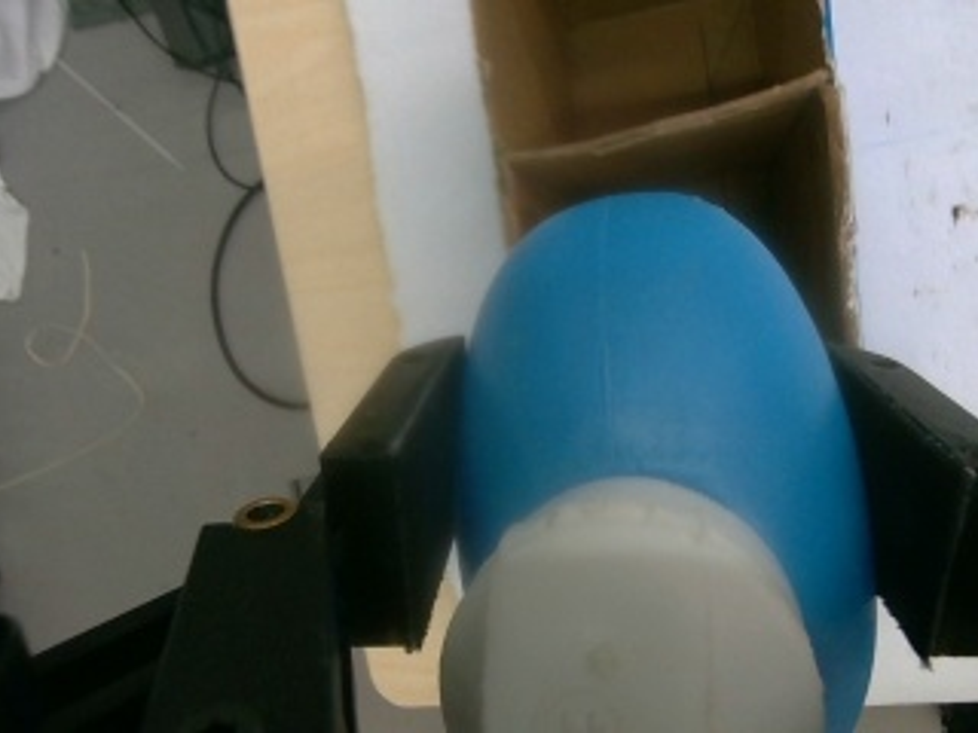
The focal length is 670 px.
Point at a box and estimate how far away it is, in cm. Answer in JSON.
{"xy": [652, 96], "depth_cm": 34.4}
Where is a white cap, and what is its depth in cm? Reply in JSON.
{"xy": [615, 590], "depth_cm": 5.8}
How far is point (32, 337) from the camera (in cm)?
127.8
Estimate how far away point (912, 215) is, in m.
0.328
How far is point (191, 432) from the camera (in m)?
1.233
